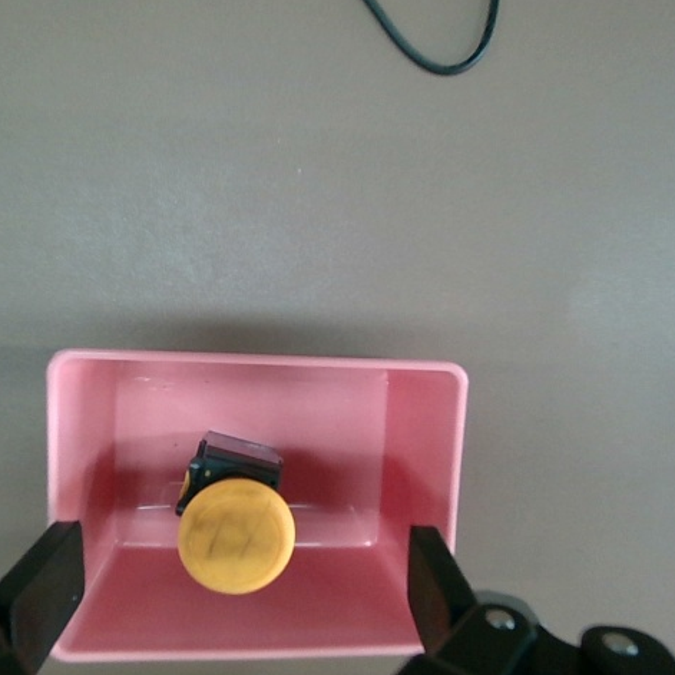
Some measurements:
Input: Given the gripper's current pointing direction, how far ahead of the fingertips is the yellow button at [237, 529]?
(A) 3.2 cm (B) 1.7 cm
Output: (B) 1.7 cm
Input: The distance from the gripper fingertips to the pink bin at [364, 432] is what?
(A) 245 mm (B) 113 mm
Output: (B) 113 mm
